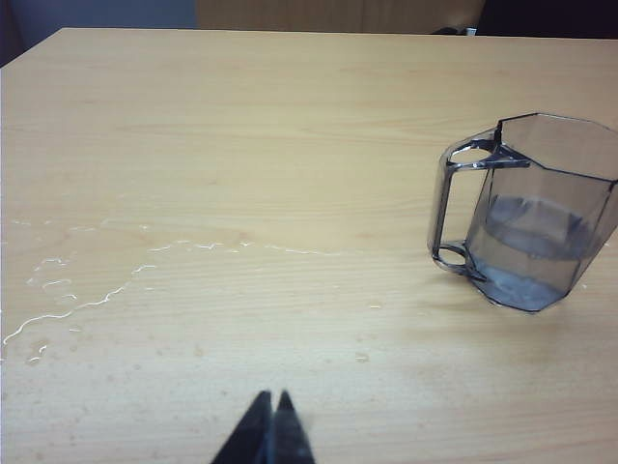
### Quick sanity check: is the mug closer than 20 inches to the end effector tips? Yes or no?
yes

